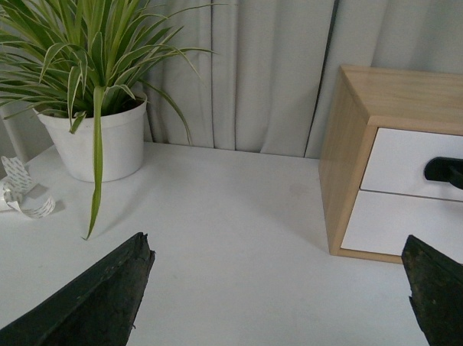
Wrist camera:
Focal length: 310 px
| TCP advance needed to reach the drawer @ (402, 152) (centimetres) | 24 |
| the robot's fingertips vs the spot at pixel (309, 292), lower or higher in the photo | higher |
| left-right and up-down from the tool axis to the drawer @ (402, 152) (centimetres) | right 17; down 7 |
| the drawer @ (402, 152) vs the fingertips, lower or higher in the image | higher |
